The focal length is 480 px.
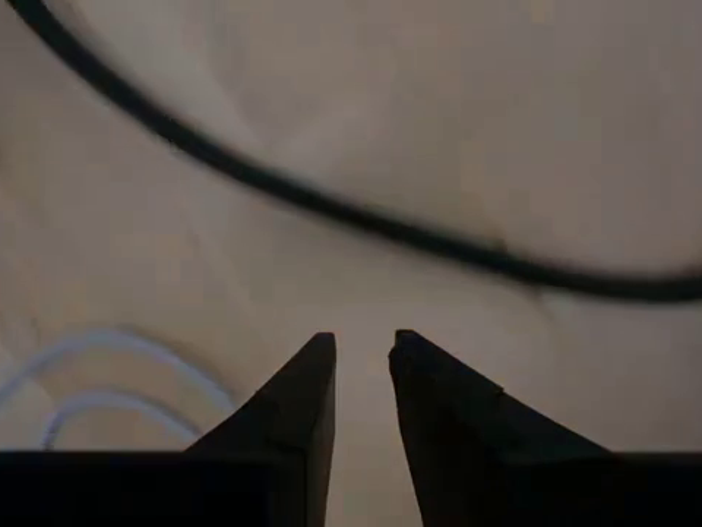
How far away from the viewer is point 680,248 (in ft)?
0.515

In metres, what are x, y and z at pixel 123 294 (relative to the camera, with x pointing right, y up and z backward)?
(-0.086, -0.012, -0.173)

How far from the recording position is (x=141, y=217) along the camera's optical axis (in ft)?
0.544

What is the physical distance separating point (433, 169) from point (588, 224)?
0.174 ft

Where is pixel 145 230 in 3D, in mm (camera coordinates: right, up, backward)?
(-75, 12, -167)

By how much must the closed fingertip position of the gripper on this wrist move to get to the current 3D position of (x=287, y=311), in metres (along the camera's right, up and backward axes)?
(-0.027, 0.002, -0.060)

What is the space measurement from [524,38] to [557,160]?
0.038 meters

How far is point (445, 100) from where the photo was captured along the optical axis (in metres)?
0.152

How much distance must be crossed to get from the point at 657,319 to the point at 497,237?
5.9cm

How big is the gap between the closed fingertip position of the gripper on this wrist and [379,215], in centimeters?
6.5

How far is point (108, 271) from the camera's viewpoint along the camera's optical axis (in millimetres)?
171

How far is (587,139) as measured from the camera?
152 millimetres

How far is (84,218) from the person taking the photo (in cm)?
16.7

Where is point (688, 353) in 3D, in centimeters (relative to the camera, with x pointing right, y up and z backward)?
(11.3, -3.0, -16.4)

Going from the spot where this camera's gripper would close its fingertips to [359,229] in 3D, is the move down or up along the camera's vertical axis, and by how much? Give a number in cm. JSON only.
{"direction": "up", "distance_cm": 3.1}

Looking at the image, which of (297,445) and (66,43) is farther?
(66,43)

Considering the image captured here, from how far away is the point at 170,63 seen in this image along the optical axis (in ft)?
0.507

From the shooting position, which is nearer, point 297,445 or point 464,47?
point 297,445

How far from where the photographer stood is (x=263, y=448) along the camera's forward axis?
55mm

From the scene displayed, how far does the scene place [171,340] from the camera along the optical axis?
0.574 ft

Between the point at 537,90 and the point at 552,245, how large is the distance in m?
0.049

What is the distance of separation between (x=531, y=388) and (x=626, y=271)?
0.167 ft

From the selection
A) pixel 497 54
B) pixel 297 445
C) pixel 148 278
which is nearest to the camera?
pixel 297 445

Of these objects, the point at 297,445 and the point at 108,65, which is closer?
the point at 297,445

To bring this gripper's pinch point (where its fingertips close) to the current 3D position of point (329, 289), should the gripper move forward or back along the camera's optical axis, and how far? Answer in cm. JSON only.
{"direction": "forward", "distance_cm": 5.8}

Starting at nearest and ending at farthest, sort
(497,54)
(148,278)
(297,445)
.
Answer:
(297,445)
(497,54)
(148,278)

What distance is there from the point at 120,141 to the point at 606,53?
0.159 m
